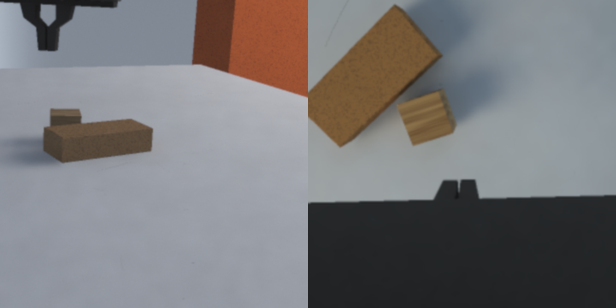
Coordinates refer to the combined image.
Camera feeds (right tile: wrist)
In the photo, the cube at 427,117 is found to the left of the gripper.
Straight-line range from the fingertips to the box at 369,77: 10.3 cm.
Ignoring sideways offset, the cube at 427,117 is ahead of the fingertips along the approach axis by 5.6 cm.
